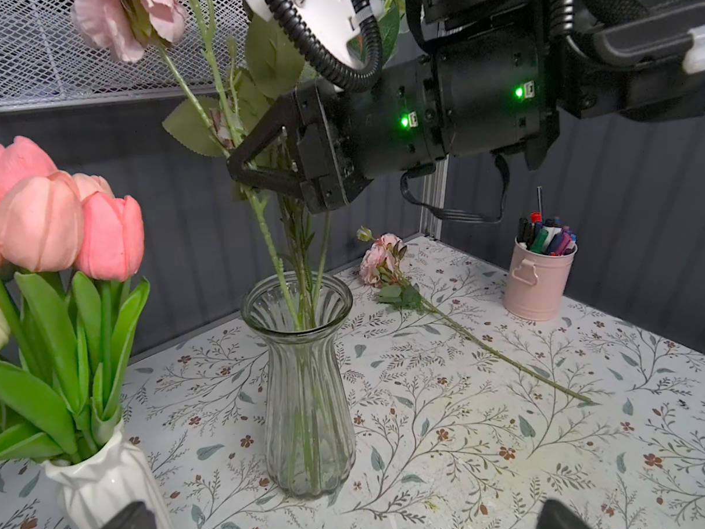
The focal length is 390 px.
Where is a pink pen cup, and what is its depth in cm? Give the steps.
Position in the image: (537, 272)
Endpoints: (530, 319), (544, 255)
Span in pixels = √((544 - 530)² + (319 - 255)²) = 66 px
Real span ≈ 10.8 cm
Distance from the camera = focal length · real span / span in pixels = 390 · 10.8 / 66 = 63.8 cm
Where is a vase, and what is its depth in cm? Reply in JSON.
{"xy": [308, 422], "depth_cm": 35.8}
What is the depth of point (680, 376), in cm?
55.6
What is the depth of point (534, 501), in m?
0.415
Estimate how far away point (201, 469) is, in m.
0.455
